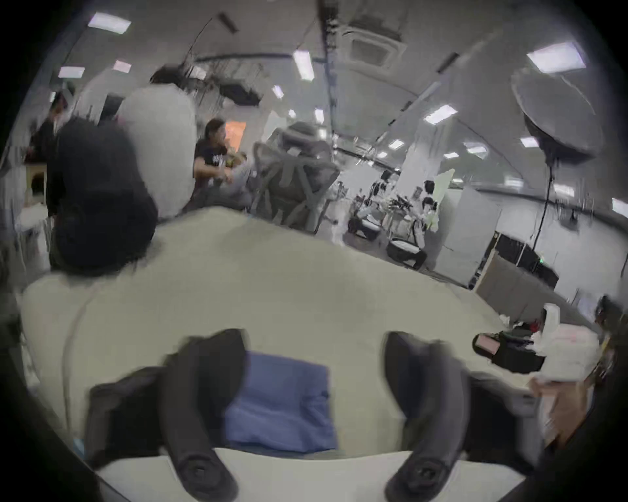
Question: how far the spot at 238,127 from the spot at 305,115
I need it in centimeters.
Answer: Roughly 257.2 centimeters.

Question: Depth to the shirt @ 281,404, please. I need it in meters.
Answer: Roughly 0.182 meters.

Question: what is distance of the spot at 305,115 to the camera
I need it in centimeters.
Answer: Roughly 593.1 centimeters.

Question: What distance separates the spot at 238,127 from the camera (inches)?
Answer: Roughly 206.7 inches.

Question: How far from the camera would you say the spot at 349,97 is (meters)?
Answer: Roughly 5.006 meters.

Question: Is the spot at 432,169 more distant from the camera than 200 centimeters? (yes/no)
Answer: Yes.

